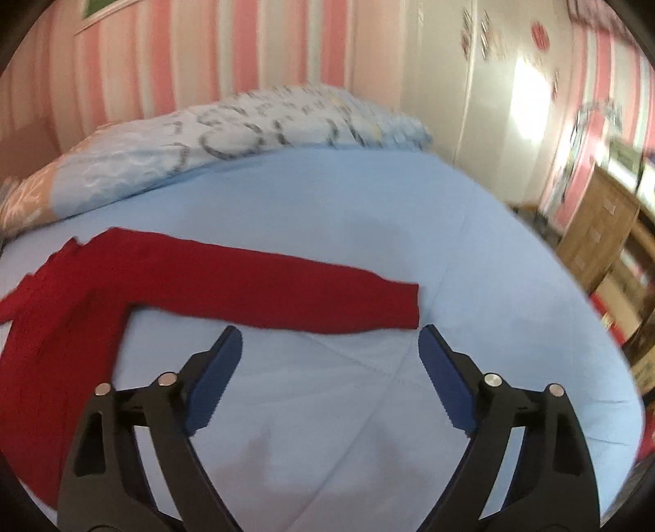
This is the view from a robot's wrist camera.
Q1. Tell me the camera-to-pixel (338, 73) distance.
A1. 1247 mm.

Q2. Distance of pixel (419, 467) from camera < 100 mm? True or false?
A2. False.

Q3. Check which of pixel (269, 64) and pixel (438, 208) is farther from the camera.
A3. Pixel (269, 64).

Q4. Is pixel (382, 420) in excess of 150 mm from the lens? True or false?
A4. True.

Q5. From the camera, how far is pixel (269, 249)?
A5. 364 mm.

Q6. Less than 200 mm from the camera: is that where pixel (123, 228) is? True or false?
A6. False.

